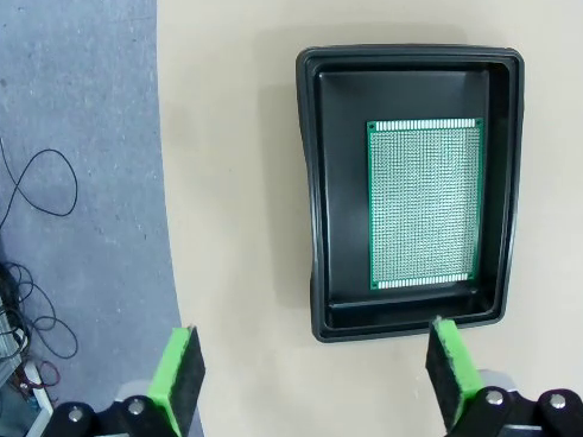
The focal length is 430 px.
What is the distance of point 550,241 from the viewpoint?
0.29 m

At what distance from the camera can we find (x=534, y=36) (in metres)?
0.25

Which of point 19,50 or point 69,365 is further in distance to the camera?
point 69,365

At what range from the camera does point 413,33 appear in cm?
24.8

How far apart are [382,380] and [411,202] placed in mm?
153

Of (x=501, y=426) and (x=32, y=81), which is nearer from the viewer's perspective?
(x=501, y=426)

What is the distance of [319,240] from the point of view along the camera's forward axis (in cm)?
26.0

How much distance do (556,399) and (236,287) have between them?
0.778 ft

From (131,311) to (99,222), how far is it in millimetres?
309

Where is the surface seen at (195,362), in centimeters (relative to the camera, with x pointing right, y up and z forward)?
(-3.0, -4.5, 12.6)

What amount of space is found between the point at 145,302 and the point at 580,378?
47.74 inches

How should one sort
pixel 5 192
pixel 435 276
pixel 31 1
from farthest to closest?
pixel 5 192
pixel 31 1
pixel 435 276

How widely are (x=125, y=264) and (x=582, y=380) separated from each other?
1210mm

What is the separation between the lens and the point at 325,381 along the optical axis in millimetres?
331

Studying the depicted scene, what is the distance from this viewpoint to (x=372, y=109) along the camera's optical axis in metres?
0.26

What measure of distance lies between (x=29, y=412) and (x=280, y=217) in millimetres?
1899

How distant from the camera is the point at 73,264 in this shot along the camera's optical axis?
1.25 meters

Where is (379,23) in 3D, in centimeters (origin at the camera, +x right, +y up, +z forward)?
(5.4, 12.2, 24.6)

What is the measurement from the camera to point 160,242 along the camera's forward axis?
48.28 inches

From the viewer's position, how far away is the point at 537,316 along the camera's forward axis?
12.47 inches

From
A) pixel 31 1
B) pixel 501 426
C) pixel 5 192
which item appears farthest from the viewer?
pixel 5 192

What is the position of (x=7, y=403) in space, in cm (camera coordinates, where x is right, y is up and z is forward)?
(-128.4, -83.8, 150.8)

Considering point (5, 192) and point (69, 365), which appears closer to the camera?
point (5, 192)
